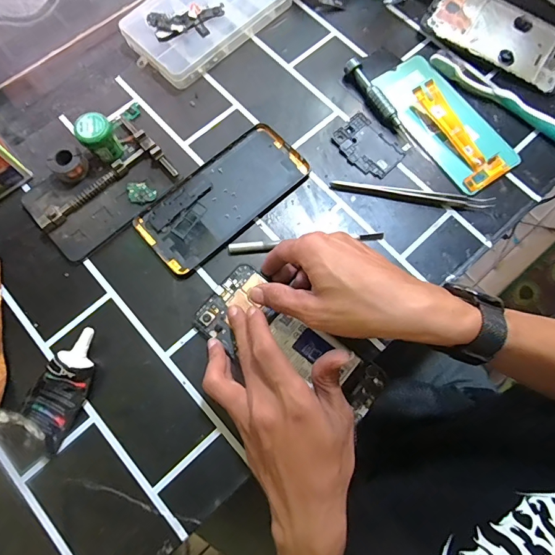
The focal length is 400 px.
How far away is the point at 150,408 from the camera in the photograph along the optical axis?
0.33 meters

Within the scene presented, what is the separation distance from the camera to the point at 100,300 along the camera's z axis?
350 millimetres

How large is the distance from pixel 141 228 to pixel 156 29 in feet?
0.68

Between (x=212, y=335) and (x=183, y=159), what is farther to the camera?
(x=183, y=159)

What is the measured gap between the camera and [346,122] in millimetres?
400

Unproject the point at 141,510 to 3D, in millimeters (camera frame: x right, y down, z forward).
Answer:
(-103, 176, 301)

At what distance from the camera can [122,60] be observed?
0.43 meters

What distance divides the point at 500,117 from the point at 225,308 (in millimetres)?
339

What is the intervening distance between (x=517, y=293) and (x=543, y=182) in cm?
87.2

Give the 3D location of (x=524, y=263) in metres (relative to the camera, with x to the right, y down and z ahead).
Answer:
(0.744, -0.042, 1.203)

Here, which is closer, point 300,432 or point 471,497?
point 300,432

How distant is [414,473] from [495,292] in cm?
98.3

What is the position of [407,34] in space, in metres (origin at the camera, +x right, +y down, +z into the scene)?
(0.142, -0.266, 0.436)

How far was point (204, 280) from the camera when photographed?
1.163 ft

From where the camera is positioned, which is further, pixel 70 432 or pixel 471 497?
pixel 471 497

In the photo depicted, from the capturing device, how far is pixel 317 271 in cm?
26.5

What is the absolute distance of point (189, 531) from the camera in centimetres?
29.7

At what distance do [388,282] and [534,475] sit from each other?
0.23m

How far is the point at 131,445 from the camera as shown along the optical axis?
12.51 inches

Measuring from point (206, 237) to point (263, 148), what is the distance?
0.11 meters

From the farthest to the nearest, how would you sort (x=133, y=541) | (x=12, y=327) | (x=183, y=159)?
1. (x=183, y=159)
2. (x=12, y=327)
3. (x=133, y=541)

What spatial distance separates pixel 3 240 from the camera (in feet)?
1.21

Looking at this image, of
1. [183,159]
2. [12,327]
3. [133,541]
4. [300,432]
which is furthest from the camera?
[183,159]
